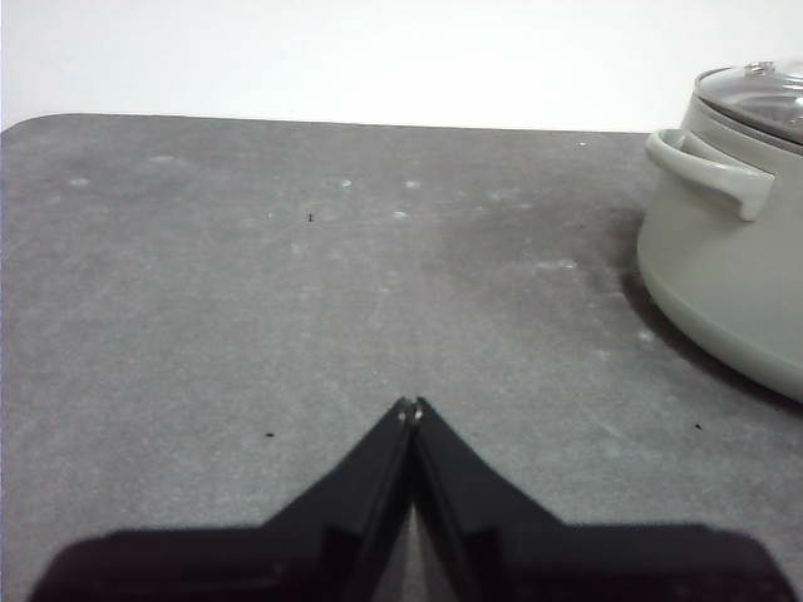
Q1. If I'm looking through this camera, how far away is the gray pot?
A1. 30.4 centimeters.

